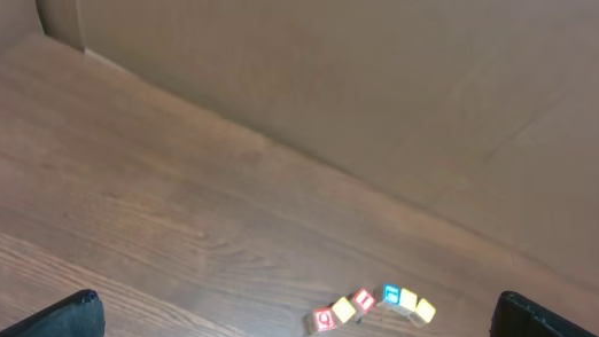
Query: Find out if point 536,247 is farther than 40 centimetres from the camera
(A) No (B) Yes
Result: (B) Yes
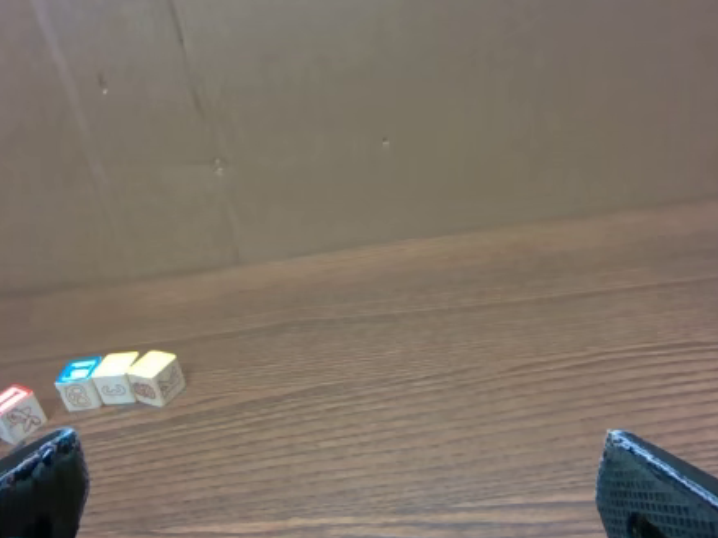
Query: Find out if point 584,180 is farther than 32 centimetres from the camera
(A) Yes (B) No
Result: (A) Yes
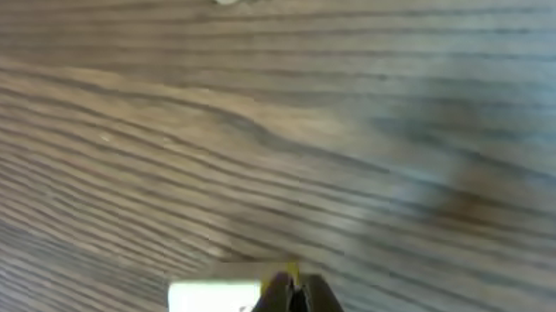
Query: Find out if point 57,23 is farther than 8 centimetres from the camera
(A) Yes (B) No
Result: (A) Yes
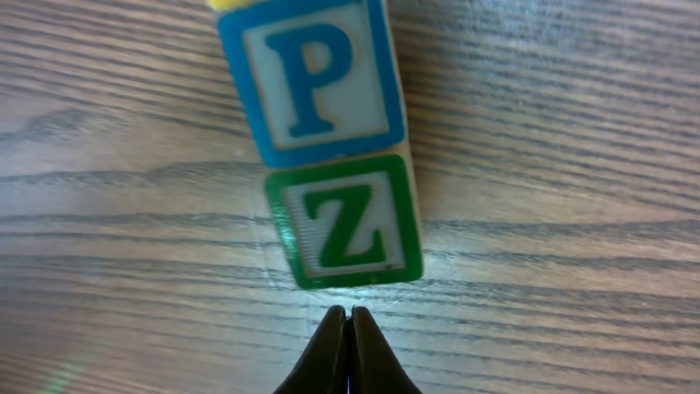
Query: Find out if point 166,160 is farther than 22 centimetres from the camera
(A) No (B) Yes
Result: (A) No
